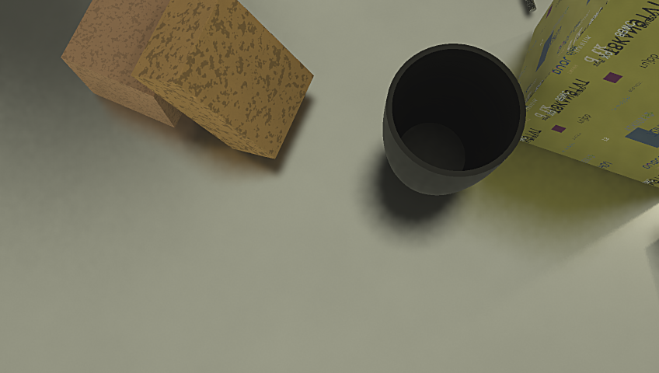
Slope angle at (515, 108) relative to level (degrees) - 89°
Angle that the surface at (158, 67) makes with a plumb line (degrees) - 56°
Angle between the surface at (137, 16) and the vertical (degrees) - 90°
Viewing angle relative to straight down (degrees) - 13°
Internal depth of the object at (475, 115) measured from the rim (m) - 0.092 m
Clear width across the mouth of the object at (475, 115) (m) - 0.065 m
